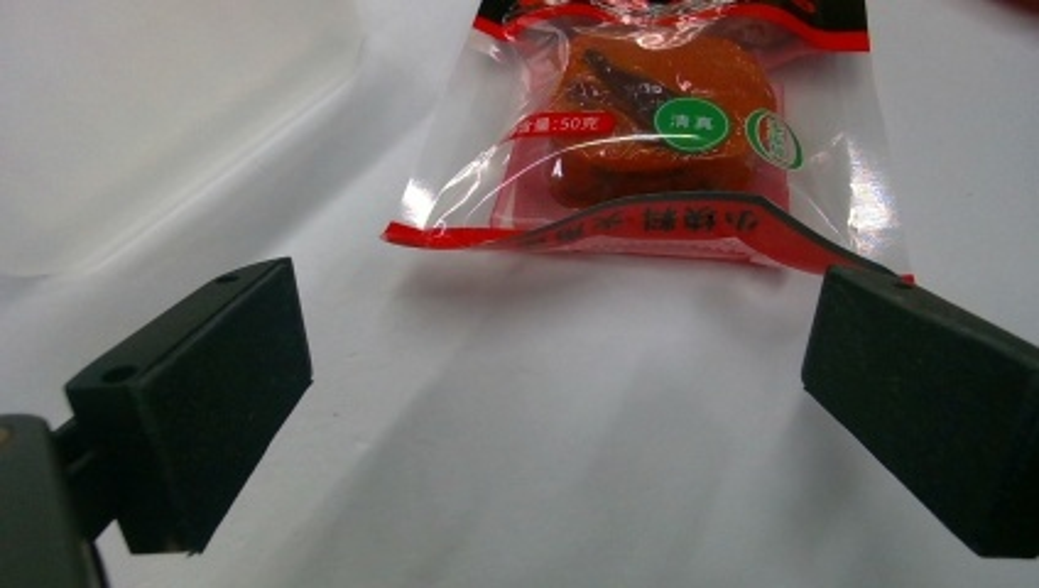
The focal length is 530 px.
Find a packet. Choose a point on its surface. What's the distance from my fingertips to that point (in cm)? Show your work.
Where the fingertips would meet: pixel (567, 303), depth: about 11.2 cm
Packet: pixel (657, 128), depth: about 12.4 cm
Ahead = object depth - fingertip depth = 12.4 - 11.2 = 1.2 cm
Right of the fingertips: about 2.2 cm
Down from the fingertips: about -4.1 cm
Total distance = sqrt(ahead^2 + right^2 + down^2) = sqrt(1.2^2 + 2.2^2 + (-4.1)^2) = 4.8 cm
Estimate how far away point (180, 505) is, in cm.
6.1
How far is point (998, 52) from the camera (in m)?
0.16
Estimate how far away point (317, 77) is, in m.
0.17
